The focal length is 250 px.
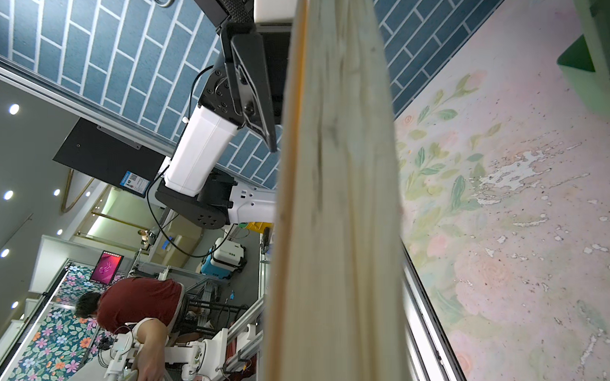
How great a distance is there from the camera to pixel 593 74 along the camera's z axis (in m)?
0.269

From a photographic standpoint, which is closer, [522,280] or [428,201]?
[522,280]

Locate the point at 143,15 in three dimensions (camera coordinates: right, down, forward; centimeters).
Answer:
(-32.7, -33.2, 54.3)

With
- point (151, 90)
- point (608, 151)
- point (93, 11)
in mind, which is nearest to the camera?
point (608, 151)

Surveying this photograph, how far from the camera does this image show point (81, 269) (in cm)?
271.3

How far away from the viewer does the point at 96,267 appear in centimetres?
272.7

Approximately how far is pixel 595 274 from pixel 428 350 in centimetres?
23.6

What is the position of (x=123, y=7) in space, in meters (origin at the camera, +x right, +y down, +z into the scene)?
(-0.359, -0.340, 0.534)

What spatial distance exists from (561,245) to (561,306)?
0.072 meters

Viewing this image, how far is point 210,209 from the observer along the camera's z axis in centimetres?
42.8

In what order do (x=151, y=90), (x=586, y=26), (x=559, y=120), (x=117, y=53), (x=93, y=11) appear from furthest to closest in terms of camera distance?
(x=151, y=90) → (x=117, y=53) → (x=93, y=11) → (x=559, y=120) → (x=586, y=26)

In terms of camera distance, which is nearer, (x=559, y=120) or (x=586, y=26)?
(x=586, y=26)

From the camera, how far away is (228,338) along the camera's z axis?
0.925 metres

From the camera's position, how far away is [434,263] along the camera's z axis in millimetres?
438

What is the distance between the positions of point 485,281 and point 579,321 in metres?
0.103

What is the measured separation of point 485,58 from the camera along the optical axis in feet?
1.695

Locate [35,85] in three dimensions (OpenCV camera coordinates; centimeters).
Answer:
(-57.8, -21.1, 58.3)

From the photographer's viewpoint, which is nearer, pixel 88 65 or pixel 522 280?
pixel 522 280

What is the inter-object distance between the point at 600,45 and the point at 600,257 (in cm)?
22.1

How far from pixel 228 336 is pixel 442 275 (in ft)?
2.660

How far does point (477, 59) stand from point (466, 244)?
38.0 centimetres

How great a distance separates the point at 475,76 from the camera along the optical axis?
519mm

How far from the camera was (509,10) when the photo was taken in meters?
0.515
